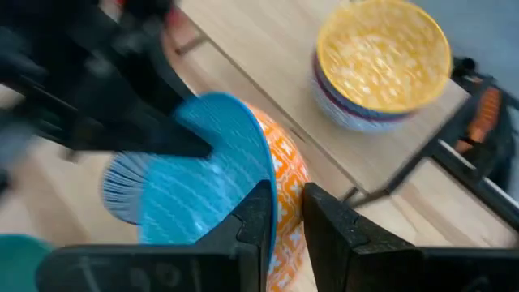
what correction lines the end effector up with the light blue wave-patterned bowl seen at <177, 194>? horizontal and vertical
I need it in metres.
0.070 metres left / 0.041 metres down
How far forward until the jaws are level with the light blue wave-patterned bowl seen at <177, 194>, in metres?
0.065 metres
